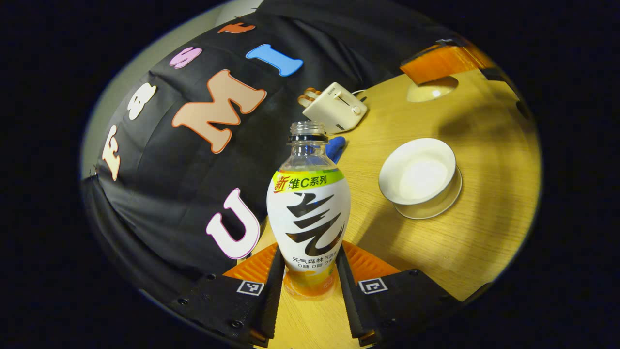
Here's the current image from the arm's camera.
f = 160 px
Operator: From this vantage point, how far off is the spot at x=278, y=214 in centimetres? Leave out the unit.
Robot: 8.8
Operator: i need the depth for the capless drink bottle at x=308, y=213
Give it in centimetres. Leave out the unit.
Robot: 8.1
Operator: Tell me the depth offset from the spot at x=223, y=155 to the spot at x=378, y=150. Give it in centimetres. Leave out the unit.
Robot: -28.0
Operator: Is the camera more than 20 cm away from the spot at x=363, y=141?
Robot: yes
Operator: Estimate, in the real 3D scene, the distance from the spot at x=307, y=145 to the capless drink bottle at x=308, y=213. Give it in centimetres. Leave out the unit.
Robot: 4.6
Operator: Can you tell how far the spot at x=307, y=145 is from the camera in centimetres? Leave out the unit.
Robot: 9.3
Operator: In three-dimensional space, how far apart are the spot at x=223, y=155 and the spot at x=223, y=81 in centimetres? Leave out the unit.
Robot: 41.5
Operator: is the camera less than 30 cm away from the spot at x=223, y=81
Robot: no
